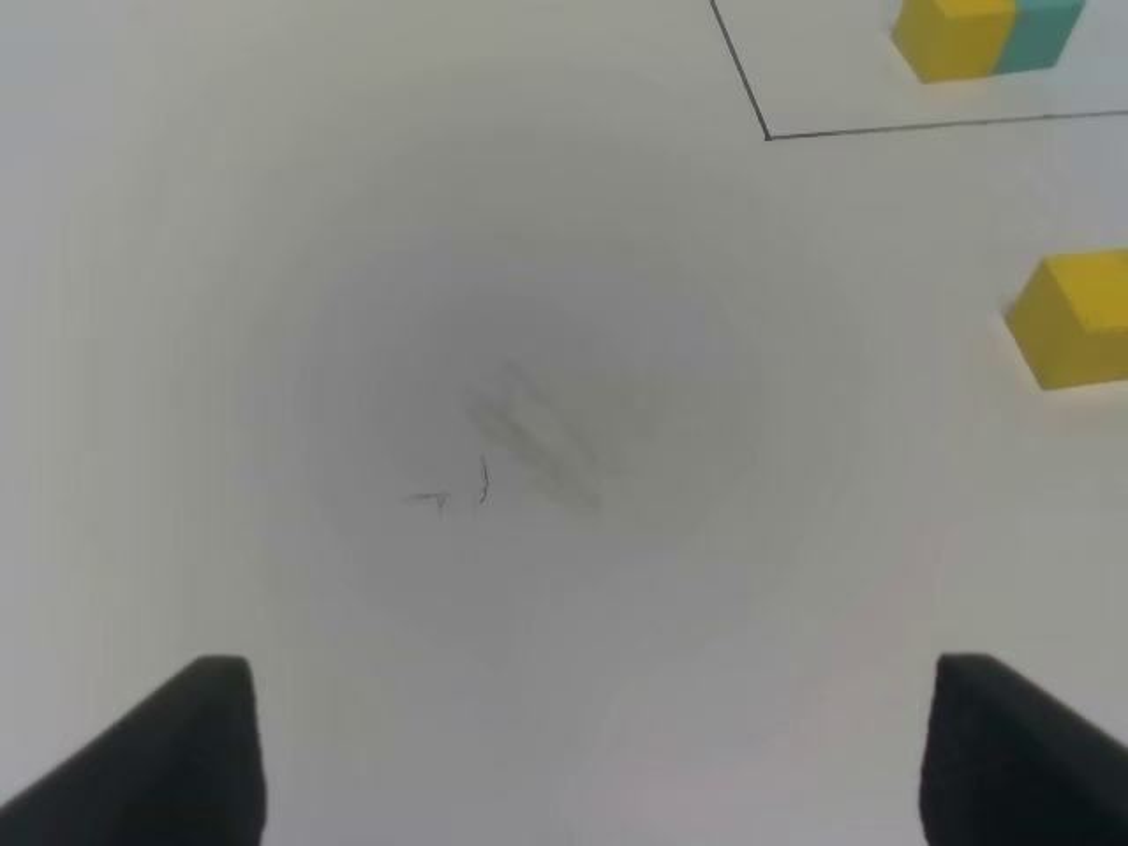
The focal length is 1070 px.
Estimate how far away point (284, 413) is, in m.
0.411
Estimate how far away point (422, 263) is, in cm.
46.1
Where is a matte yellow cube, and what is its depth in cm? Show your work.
Pixel: (1067, 321)
Opposite edges: (1067, 256), (1067, 386)
Size in the image = 386 − 256 = 130 px
Actual size ≈ 5.2 cm
Depth = focal length × actual size / size in the image = 1070 × 5.2 / 130 = 42.8 cm
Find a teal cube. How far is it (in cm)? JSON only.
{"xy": [1044, 27], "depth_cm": 54.5}
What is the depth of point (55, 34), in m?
0.532
